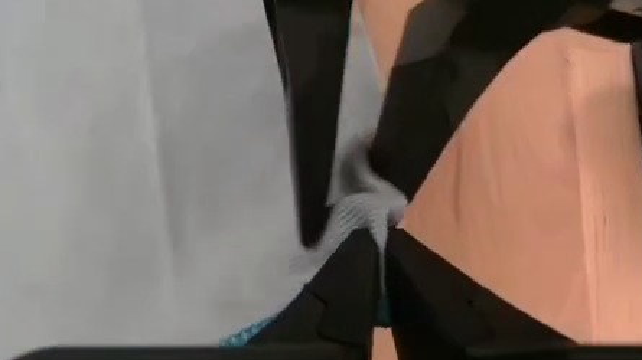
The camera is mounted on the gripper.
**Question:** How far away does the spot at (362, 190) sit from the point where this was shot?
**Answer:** 115 millimeters

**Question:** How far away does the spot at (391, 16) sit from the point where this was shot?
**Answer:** 228 millimeters

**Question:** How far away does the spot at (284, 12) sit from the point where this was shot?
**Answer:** 99 millimeters

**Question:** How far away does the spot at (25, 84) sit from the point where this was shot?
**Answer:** 184 millimeters

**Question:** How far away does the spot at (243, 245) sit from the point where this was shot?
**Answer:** 188 millimeters

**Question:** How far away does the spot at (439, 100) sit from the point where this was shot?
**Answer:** 110 millimeters

